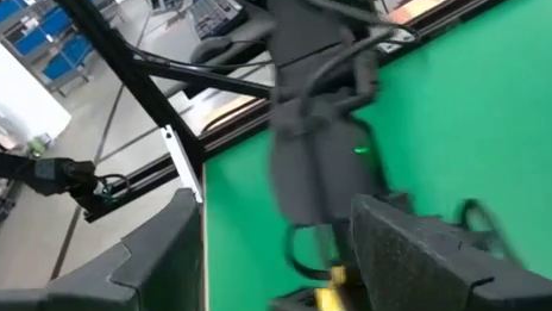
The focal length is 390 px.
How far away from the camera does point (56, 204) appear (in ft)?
10.016

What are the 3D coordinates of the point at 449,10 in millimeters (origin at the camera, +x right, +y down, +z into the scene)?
(307, -259, 704)

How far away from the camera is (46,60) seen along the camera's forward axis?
4.575 metres

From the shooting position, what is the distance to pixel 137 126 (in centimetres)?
345.8

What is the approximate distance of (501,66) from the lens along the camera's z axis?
56.0 centimetres

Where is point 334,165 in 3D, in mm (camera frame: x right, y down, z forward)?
(34, 5, 230)

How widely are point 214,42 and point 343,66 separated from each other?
0.735m

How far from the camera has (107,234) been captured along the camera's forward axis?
2.365 meters

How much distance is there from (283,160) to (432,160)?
318mm

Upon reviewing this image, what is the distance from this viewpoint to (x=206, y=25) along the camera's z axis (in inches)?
42.45

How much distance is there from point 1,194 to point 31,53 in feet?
6.481

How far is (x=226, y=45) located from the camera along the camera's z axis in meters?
0.944

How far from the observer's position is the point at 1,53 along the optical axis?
390.0 centimetres

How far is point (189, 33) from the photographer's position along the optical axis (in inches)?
47.80

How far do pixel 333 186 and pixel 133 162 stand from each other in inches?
116.80

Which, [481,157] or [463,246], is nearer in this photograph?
[463,246]

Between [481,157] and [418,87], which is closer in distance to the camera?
[481,157]

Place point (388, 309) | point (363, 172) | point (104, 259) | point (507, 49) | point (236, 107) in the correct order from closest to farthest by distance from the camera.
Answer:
1. point (104, 259)
2. point (388, 309)
3. point (363, 172)
4. point (507, 49)
5. point (236, 107)

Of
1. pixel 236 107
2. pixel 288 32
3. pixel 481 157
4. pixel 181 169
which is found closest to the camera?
pixel 288 32

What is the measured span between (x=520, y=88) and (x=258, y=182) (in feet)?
1.245

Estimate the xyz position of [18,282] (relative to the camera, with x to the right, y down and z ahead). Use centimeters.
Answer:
(-171.9, 85.2, 244.2)

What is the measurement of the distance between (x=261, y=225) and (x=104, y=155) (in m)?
3.179

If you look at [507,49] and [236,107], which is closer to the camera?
[507,49]
